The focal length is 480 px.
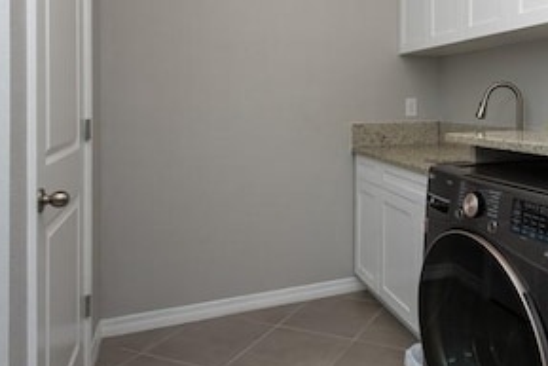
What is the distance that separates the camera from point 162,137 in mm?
2579

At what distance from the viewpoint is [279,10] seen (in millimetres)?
2559

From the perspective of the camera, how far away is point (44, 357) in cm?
153

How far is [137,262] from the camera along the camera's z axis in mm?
2652

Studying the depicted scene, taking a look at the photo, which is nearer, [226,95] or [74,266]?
[74,266]

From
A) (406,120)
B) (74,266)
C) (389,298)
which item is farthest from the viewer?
(406,120)

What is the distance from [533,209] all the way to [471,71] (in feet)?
5.79

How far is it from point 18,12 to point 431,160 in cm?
155

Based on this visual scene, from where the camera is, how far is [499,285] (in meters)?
1.05

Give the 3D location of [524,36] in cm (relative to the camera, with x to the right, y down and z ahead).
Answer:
(109, -63, 185)

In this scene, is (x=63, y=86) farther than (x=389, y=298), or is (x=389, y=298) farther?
(x=389, y=298)

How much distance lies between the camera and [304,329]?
98.9 inches

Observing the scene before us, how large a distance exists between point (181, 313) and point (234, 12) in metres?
1.55

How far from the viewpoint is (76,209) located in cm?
196

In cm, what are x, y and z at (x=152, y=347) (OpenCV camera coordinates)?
(-49, 71, 252)

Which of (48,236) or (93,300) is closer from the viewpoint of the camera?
(48,236)

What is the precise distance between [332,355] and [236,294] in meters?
0.71

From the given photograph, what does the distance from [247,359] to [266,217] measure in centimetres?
72

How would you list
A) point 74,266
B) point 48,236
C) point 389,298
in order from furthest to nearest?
point 389,298, point 74,266, point 48,236

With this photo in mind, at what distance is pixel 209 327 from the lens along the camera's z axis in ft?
8.73

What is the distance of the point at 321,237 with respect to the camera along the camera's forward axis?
111 inches

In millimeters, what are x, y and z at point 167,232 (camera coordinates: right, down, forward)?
(-477, 215, 2656)

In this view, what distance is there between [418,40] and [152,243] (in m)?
1.70
